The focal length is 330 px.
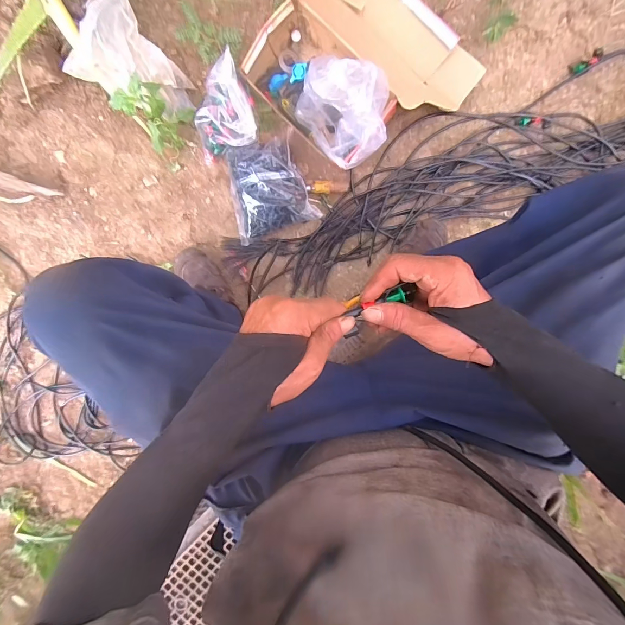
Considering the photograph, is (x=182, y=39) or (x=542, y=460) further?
(x=182, y=39)

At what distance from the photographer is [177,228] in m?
0.773

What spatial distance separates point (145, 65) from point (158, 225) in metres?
0.324

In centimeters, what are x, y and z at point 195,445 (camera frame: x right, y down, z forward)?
(-8.3, 9.5, 23.4)

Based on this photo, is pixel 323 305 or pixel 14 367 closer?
pixel 323 305

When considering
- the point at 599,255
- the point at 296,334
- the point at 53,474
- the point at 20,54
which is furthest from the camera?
the point at 53,474

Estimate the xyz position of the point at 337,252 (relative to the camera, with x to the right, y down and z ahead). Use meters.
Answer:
(0.059, -0.139, 0.760)

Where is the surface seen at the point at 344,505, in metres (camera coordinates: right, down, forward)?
(0.027, 0.164, 0.278)

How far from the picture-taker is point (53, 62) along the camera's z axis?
2.324 ft

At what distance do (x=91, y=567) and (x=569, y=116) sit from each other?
1.076m

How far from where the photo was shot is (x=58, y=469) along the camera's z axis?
2.610 ft

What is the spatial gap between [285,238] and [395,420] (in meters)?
0.538

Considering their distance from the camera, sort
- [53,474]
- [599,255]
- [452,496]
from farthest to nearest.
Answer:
[53,474] > [599,255] > [452,496]

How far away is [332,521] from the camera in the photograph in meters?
0.276

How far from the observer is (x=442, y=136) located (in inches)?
29.38

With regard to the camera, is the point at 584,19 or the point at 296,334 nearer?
the point at 296,334

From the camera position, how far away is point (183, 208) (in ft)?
2.571

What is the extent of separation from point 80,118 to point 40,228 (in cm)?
27.0

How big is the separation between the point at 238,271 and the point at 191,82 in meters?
0.443

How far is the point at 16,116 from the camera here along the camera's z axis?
75.0cm

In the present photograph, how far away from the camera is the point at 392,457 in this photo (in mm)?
316

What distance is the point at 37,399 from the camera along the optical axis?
812 millimetres

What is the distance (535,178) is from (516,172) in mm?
49
